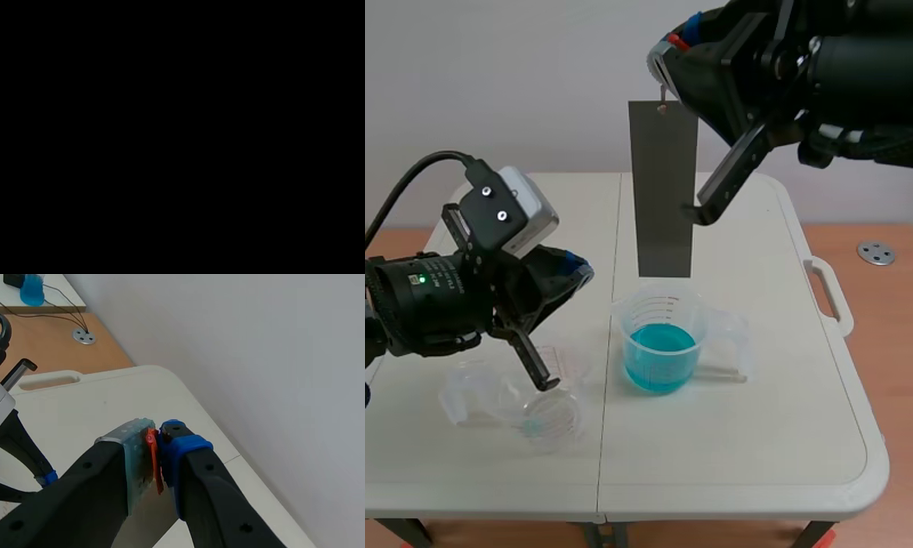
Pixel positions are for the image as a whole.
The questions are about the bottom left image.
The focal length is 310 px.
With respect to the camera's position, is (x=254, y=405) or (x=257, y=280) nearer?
(x=257, y=280)

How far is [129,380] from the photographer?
0.609m

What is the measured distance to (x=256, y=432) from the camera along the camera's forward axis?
737 millimetres

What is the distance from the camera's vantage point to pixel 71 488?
76 mm

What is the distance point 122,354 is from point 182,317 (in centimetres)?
27.5

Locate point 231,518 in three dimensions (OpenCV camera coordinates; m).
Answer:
(0.011, 0.024, 0.068)

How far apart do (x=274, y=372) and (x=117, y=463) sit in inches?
24.39

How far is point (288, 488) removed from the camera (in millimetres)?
716

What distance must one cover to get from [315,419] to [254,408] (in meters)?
0.146

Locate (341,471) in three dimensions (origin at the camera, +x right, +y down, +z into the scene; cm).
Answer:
(32.8, 12.4, 61.7)

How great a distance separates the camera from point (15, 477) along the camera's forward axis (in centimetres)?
39.9

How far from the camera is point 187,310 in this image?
31.00 inches

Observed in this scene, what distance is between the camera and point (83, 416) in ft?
1.666

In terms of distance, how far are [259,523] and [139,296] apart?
91.4 centimetres

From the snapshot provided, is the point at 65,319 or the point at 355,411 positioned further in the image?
the point at 65,319

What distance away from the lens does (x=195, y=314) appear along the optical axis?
2.544 ft

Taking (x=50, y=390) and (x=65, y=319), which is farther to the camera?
(x=65, y=319)

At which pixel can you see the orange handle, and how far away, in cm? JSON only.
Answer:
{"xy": [155, 461], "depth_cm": 12.3}
